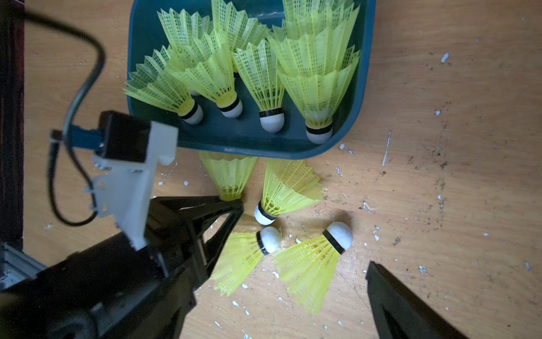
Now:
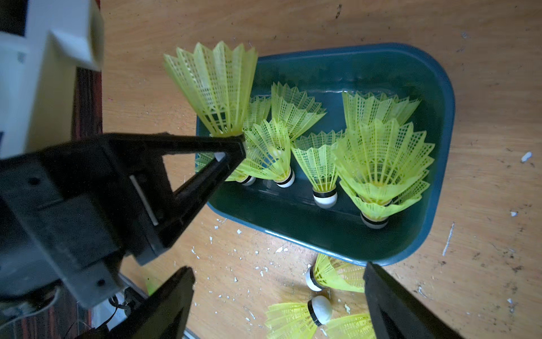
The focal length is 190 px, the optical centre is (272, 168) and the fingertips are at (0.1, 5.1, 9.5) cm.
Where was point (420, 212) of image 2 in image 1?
[351, 92]
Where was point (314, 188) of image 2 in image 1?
[259, 107]
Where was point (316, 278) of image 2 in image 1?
[266, 210]
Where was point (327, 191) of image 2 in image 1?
[272, 108]
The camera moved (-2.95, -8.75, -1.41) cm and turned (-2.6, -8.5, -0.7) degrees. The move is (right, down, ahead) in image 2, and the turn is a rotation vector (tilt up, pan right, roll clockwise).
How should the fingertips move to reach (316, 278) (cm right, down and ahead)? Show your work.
Same point in image 1: (266, 210)
Lens distortion: small
Corrected for the turn = (266, 210) rotated by (2.6, 8.5, 0.7) degrees = (294, 201)
Disparity in y = 201 − 278 = -77 px
Pixels from centre = 201 − 168 = 33 px
Depth = (focal length × move down − pixels from centre × move ahead) / disparity = (190 × (-8.75) − 33 × (-1.41)) / (-77) = (-1662.5 − (-46.53)) / (-77) = -1615.97 / (-77) = 21.0 cm
Right of the camera ≈ 4.8 cm
Down from the camera ≈ 11.4 cm
Offset = (right, down, depth) − fingertips = (4.8, 11.4, 21.0) − (0.1, 5.1, 9.5) = (4.7, 6.3, 11.5) cm
Is that point where the fingertips would close? no
